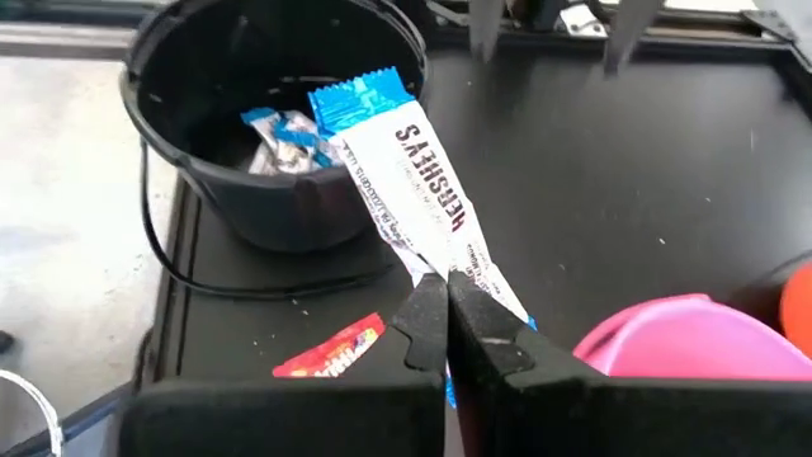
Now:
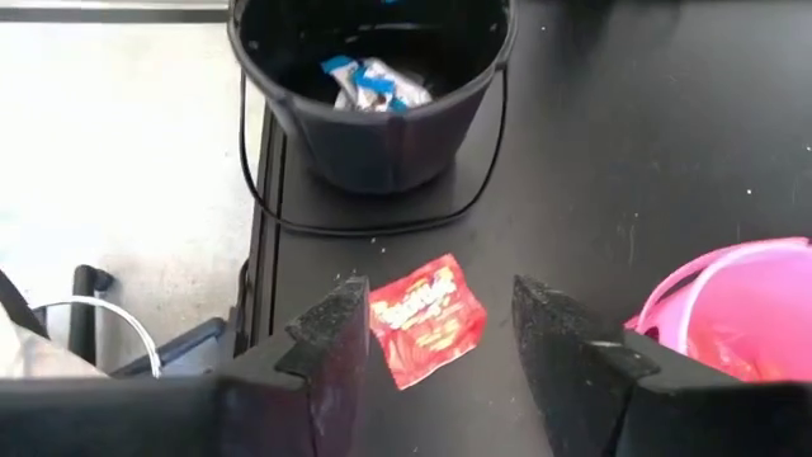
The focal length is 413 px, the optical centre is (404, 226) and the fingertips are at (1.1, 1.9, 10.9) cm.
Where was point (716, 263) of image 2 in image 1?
[630, 322]
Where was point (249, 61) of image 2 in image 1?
[142, 119]
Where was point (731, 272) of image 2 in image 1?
[644, 330]
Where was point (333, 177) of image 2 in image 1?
[247, 236]
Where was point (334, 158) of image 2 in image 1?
[245, 219]
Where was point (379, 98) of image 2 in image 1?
[301, 151]
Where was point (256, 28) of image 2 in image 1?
[159, 82]
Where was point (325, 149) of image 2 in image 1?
[234, 210]
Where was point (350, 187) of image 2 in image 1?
[268, 246]
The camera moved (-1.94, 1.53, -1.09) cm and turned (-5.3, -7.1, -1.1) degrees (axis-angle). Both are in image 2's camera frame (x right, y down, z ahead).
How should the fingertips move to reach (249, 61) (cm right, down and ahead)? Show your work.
Same point in image 1: (142, 119)
Lens distortion: small
Corrected for the turn = (142, 119) rotated by (5.3, 7.1, 1.1) degrees = (205, 81)
Disparity in x = 205 − 249 = -44 px
Pixels from centre = 205 − 404 = -199 px
Depth = (focal length × move right − pixels from centre × move ahead) / disparity = (413 × (-1.94) − (-199) × (-1.09)) / (-44) = (-801.22 − 216.91) / (-44) = -1018.13 / (-44) = 23.1 cm
Right of the camera = (x − centre x) × depth / focal length = (249 − 404) × 23.1 / 413 = -8.7 cm
Down from the camera = (y − centre y) × depth / focal length = (61 − 226) × 23.1 / 413 = -9.2 cm
Offset = (right, down, depth) − fingertips = (-8.7, -9.2, 23.1) − (1.1, 1.9, 10.9) = (-9.8, -11.1, 12.2) cm
If I closed now, would that point be between the fingertips? no
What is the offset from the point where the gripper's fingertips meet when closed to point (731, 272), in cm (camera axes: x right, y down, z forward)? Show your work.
Same point in image 1: (644, 330)
Lens distortion: small
Corrected for the turn = (644, 330) rotated by (5.3, 7.1, 1.1) degrees = (710, 303)
Disparity in y = 303 − 272 = 31 px
Pixels from centre = 303 − 226 = 77 px
Depth = (focal length × move down − pixels from centre × move ahead) / disparity = (413 × 1.53 − 77 × (-1.09)) / 31 = (631.89 − (-83.93)) / 31 = 715.82 / 31 = 23.1 cm
Right of the camera ≈ 18.5 cm
Down from the camera ≈ 2.6 cm
Offset = (right, down, depth) − fingertips = (18.5, 2.6, 23.1) − (1.1, 1.9, 10.9) = (17.4, 0.7, 12.2) cm
If I closed now, would that point be between the fingertips? no
